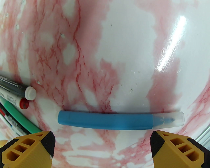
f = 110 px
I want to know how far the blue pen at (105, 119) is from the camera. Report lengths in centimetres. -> 9.7 centimetres
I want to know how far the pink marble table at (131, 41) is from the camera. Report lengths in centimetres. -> 7.2 centimetres
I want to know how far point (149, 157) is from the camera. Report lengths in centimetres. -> 13.9 centimetres
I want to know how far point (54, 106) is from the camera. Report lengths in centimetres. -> 11.5 centimetres
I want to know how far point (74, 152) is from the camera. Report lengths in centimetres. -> 16.2 centimetres
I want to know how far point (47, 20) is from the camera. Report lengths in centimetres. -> 7.3 centimetres
